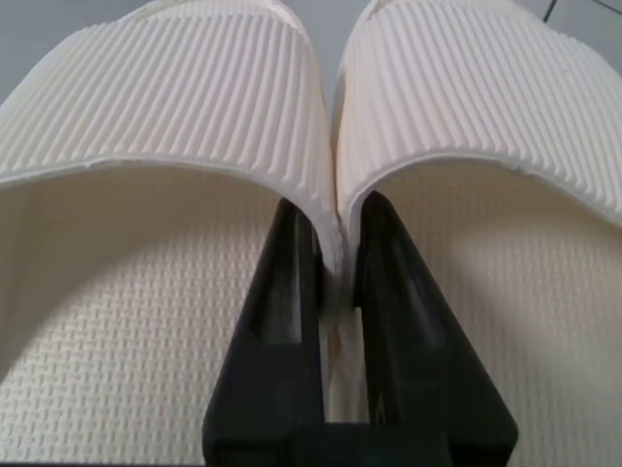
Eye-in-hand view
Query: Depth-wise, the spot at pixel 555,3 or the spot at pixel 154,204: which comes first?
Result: the spot at pixel 154,204
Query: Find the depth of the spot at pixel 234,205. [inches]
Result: 5in
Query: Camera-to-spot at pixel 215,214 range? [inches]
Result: 5in
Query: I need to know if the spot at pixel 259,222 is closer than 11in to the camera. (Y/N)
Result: Y
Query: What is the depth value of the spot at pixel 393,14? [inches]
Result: 6in
